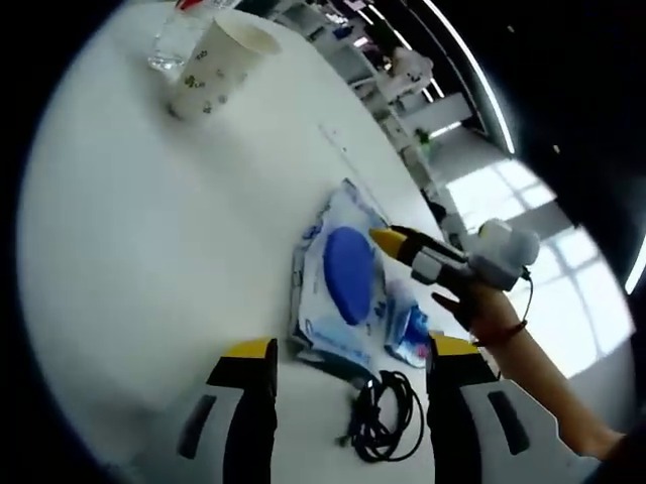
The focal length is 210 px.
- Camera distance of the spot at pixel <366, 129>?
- It's about 56.6 centimeters away.
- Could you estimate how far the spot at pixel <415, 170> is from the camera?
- 317.5 centimeters or so.
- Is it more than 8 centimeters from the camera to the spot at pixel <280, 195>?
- yes
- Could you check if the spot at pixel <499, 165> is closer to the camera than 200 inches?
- yes
